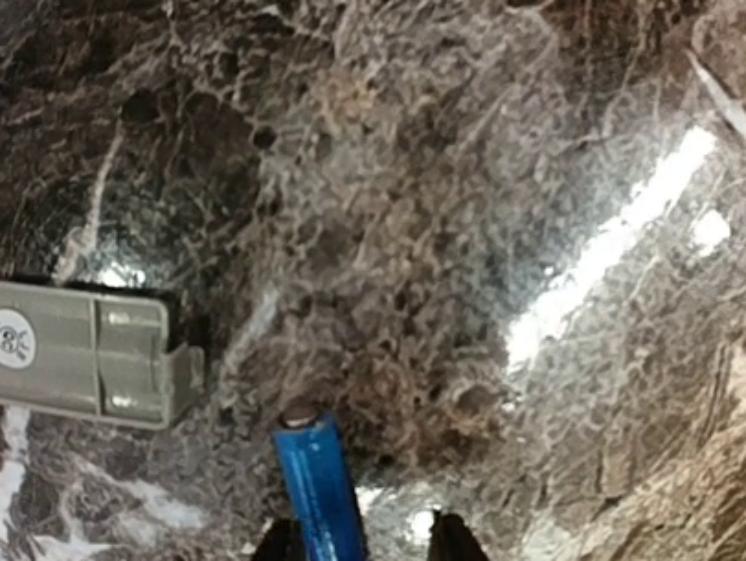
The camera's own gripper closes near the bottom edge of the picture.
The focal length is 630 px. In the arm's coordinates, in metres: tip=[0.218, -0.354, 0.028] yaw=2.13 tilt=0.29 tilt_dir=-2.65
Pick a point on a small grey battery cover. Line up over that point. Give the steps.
Small grey battery cover: pixel (61, 352)
Where the gripper would land: (367, 518)
Error right in the picture ≈ -0.053 m
Error up in the picture ≈ 0.028 m
Picture right, in the arm's axes = (cos(yaw), sin(yaw)) = (cos(2.13), sin(2.13)) = (-0.531, 0.848)
Picture up, in the arm's axes = (-sin(yaw), cos(yaw)) = (-0.848, -0.531)
Move = error right × picture right + error up × picture up = -0.053 × (-0.531, 0.848) + 0.028 × (-0.848, -0.531) = (0.004, -0.060) m
Target = tip + move = (0.218, -0.354) + (0.004, -0.060) = (0.222, -0.414) m
Length of the move = √(0.004² + (-0.060)²) = 0.060 m
Lined up before moving (within 0.02 m)? 0.060 ≥ 0.02, so no
